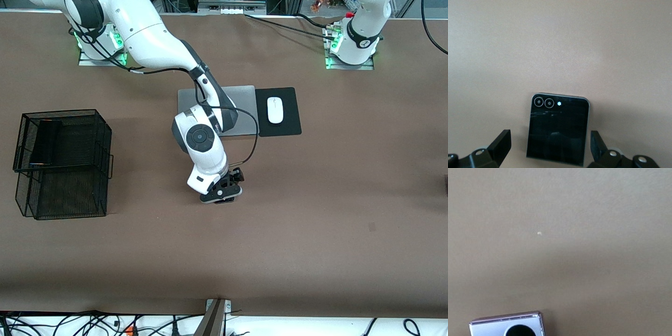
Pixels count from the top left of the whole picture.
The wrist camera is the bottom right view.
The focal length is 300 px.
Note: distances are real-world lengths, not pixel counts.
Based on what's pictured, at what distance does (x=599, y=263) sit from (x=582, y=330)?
0.07m

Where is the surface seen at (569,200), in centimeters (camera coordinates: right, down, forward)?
(0.9, -4.8, 29.0)

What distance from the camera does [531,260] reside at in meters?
0.30

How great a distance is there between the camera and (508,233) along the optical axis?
29.4cm

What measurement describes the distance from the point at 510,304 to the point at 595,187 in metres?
0.14

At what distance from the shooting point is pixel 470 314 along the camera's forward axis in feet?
0.99

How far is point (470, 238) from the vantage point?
295 mm

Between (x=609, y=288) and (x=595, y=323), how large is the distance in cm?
3.8

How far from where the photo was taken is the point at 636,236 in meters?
0.29

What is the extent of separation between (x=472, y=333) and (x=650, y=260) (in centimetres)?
18.9

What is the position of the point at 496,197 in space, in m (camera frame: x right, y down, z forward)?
(-0.062, -0.053, 0.290)

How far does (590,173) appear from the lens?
0.940ft

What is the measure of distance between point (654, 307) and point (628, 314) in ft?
0.08

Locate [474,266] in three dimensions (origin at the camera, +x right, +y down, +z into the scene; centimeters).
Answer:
(-8.8, 1.5, 29.8)

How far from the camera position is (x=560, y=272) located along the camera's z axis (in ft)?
0.97

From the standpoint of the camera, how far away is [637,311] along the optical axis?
0.976 feet

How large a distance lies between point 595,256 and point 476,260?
119mm

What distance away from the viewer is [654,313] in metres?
0.30
